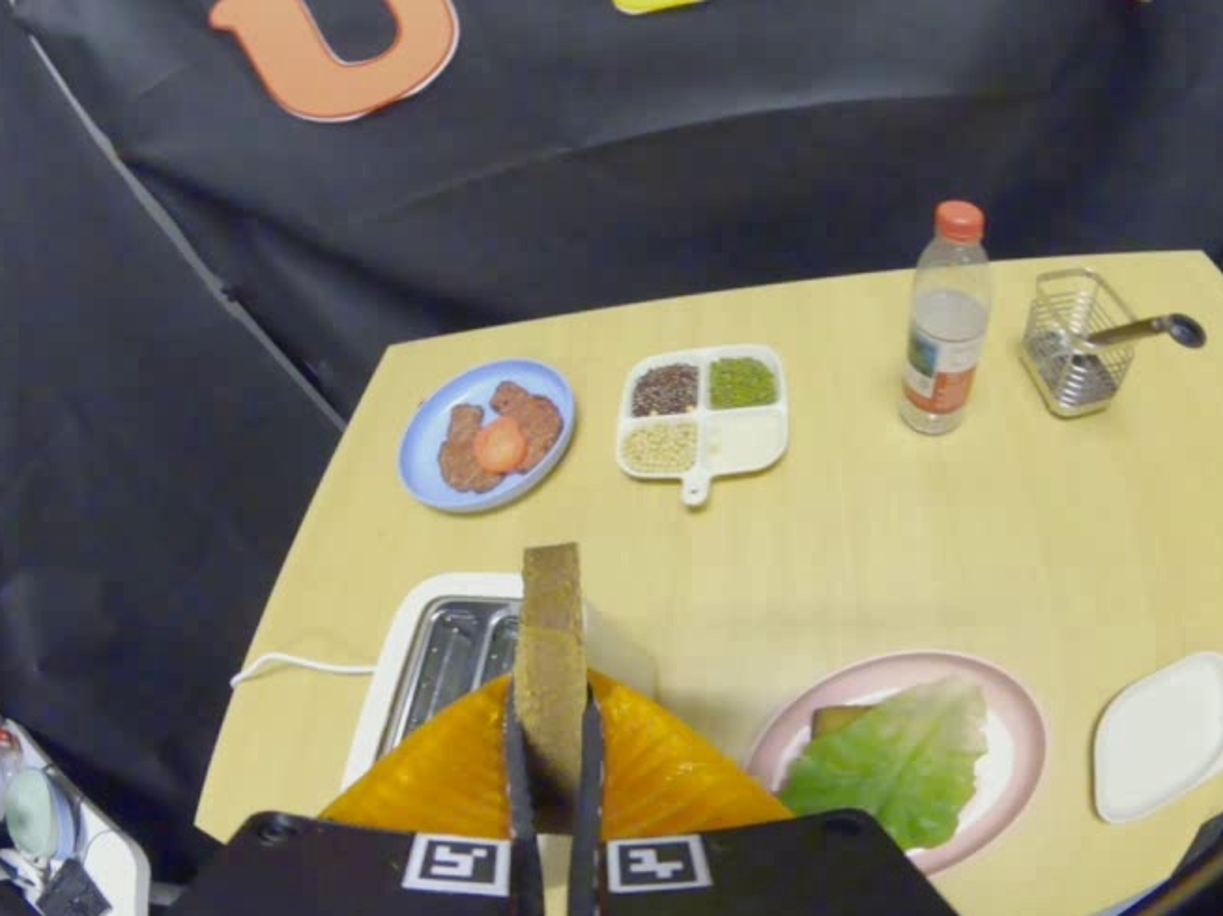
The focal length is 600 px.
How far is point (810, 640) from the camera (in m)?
0.39
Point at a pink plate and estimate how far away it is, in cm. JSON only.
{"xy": [1016, 748], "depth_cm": 25.2}
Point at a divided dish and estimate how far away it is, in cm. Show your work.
Location: (754, 436)
Edges: (618, 425), (788, 425)
Span in the image = 788 - 618 = 170 px
True span: about 16.1 cm
Depth = focal length * true span / span in the image = 600 * 16.1 / 170 = 56.8 cm
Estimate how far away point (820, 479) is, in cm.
48.3
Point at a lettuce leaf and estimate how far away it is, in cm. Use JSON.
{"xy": [898, 758], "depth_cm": 27.6}
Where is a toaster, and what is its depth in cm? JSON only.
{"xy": [455, 658], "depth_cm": 32.1}
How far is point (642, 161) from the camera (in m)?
0.68
